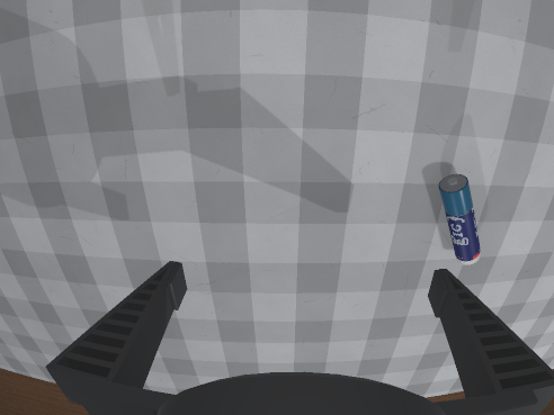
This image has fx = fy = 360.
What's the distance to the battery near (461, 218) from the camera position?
Around 15.2 cm.
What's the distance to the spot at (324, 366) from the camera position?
Around 24.0 cm.
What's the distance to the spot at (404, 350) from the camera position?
Around 23.1 cm.
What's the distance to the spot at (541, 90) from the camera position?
Around 12.9 cm.
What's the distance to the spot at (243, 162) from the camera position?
Around 15.4 cm.
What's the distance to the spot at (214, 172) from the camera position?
Around 15.7 cm.
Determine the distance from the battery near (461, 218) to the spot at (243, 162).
About 10.3 cm, straight-line.
